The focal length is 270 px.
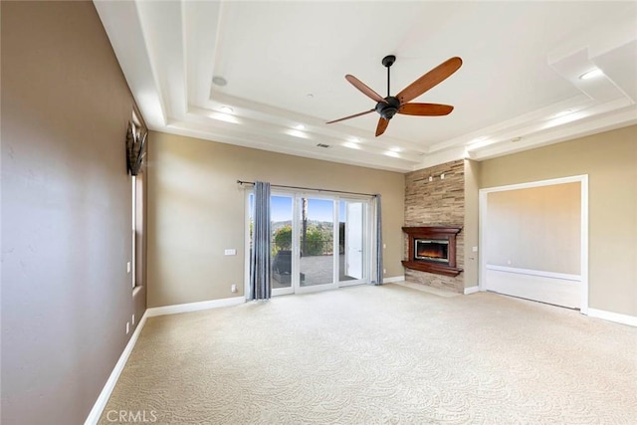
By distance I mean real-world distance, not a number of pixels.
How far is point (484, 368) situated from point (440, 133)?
439cm

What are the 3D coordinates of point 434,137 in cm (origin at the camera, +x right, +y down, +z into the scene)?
(255, -164, 583)

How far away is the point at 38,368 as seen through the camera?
1.37m

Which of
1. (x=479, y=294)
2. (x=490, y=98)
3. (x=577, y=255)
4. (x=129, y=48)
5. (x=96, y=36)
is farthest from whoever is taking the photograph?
(x=577, y=255)

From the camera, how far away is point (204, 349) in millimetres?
3240

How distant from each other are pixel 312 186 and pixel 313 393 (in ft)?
14.0

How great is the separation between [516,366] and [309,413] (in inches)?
92.5

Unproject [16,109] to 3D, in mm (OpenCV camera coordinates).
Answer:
(-1374, -466, 1207)

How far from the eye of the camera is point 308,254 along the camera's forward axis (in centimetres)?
607

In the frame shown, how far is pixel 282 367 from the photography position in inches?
113

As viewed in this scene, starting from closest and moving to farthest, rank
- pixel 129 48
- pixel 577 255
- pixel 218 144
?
pixel 129 48
pixel 218 144
pixel 577 255

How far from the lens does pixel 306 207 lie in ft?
19.8

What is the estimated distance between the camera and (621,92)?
3428 millimetres

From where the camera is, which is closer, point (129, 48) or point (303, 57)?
point (129, 48)

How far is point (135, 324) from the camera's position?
140 inches

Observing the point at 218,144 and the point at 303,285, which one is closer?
the point at 218,144

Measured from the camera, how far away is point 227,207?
5.09m

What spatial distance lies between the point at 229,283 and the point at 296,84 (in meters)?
3.68

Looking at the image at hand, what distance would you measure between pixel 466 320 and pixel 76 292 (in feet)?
16.0

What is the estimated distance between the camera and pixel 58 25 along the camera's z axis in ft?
5.08

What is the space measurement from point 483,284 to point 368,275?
8.73 ft

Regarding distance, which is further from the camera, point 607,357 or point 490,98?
point 490,98

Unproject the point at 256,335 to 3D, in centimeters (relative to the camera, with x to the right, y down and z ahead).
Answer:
(-86, 170, 366)
